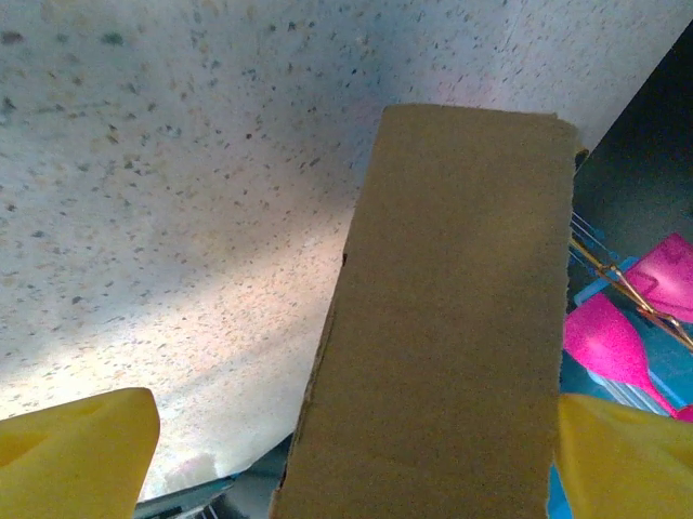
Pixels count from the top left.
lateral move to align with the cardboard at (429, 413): 0.7 in right
